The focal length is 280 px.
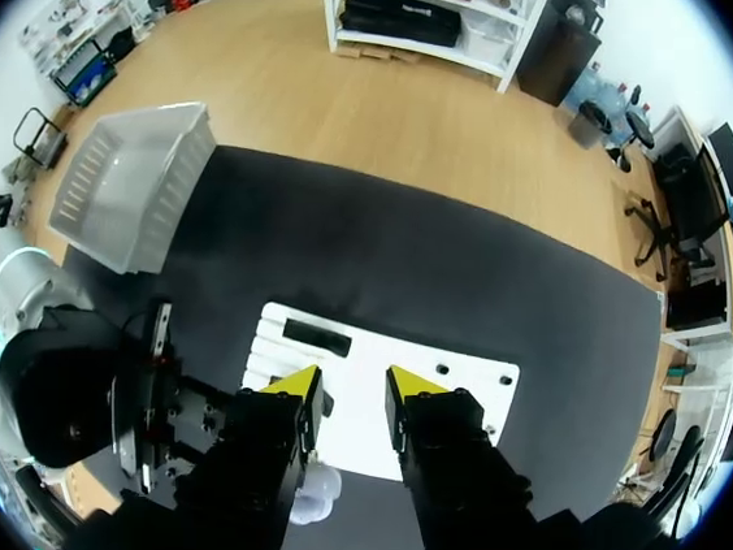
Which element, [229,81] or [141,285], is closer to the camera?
[141,285]

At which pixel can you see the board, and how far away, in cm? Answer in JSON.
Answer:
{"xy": [359, 358], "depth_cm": 27.2}

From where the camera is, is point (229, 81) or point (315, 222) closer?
point (315, 222)

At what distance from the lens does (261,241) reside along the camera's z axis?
30.5cm

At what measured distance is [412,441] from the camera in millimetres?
69

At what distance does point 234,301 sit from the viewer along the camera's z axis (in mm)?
289

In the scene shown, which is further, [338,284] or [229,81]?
[229,81]

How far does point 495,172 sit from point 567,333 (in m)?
1.13

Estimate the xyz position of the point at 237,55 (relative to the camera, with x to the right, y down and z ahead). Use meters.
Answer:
(-0.963, -1.632, 1.386)

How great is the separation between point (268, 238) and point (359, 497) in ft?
1.07

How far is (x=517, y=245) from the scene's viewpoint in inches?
12.19

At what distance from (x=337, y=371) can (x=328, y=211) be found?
0.18 m

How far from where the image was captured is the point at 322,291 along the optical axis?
0.965ft

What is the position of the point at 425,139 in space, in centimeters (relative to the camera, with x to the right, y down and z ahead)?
(28.9, -65.8, 120.7)

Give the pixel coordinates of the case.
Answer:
(316, 493)

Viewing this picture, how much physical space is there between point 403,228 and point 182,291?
283 millimetres

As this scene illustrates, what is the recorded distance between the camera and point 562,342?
28.3 centimetres

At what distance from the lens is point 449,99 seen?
1281mm

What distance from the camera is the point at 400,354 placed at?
0.27 m
